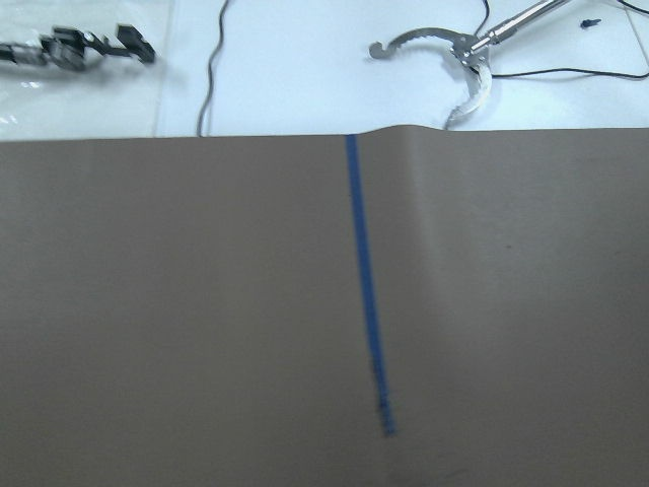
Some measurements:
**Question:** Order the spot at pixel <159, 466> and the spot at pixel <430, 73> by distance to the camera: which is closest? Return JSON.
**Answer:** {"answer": "spot at pixel <159, 466>"}

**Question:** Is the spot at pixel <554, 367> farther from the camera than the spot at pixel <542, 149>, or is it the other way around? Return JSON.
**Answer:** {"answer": "spot at pixel <542, 149>"}

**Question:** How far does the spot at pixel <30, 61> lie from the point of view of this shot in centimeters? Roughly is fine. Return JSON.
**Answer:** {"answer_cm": 56}

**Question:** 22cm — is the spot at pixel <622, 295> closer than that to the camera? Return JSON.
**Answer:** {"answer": false}

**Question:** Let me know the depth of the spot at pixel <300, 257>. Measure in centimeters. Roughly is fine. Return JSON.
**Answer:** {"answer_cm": 38}

